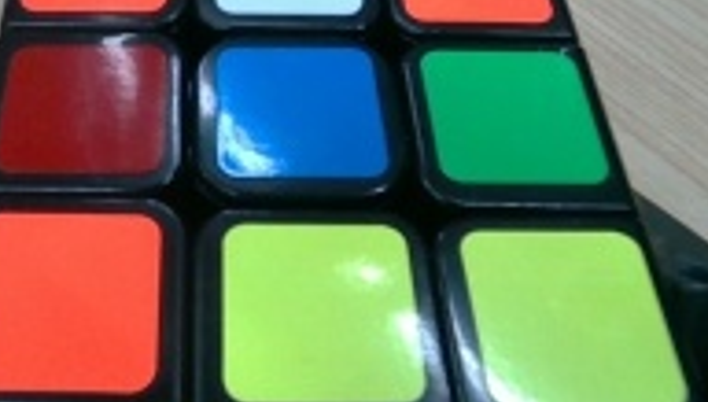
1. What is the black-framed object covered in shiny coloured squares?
A puzzle cube
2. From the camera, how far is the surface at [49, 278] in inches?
about 2.3 inches
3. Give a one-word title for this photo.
Colours
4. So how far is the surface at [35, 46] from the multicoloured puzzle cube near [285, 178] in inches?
about 1.1 inches
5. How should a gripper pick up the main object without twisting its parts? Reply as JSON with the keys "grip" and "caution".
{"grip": "hold it evenly on two opposite sides", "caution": "avoid turning the layers while lifting"}
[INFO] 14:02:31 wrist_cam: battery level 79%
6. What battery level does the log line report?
79%
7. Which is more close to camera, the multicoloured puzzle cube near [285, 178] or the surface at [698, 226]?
the multicoloured puzzle cube near [285, 178]
